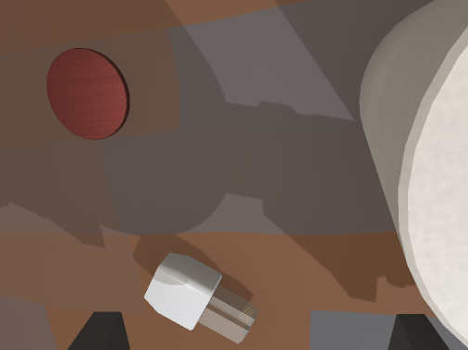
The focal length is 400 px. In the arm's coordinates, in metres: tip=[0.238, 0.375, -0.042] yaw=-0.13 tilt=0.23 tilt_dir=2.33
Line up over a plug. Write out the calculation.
Plug: pixel (199, 297)
Where the gripper would land: (272, 291)
Offset right in the picture ≈ -0.021 m
Offset up in the picture ≈ 0.003 m
Picture right, in the arm's axes = (cos(yaw), sin(yaw)) = (cos(-0.13), sin(-0.13)) = (0.992, -0.130)
Picture up, in the arm's axes = (-sin(yaw), cos(yaw)) = (0.130, 0.992)
Move = offset right × picture right + offset up × picture up = -0.021 × (0.992, -0.130) + 0.003 × (0.130, 0.992) = (-0.020, 0.006) m
New position = tip + move = (0.238, 0.375) + (-0.020, 0.006) = (0.218, 0.381) m
Length of the move = √((-0.020)² + 0.006²) = 0.021 m
Already lined up (within 0.02 m)? 0.021 ≥ 0.02, so no
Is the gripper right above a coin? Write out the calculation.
Coin: pixel (88, 93)
Where the gripper would land: (272, 291)
Offset right in the picture ≈ -0.053 m
Offset up in the picture ≈ 0.060 m
Picture right, in the arm's axes = (cos(yaw), sin(yaw)) = (cos(-0.13), sin(-0.13)) = (0.992, -0.130)
Picture up, in the arm's axes = (-sin(yaw), cos(yaw)) = (0.130, 0.992)
Move = offset right × picture right + offset up × picture up = -0.053 × (0.992, -0.130) + 0.060 × (0.130, 0.992) = (-0.045, 0.066) m
New position = tip + move = (0.238, 0.375) + (-0.045, 0.066) = (0.193, 0.441) m
Length of the move = √((-0.045)² + 0.066²) = 0.080 m
Lined up (within 0.02 m)? 0.080 ≥ 0.02, so no
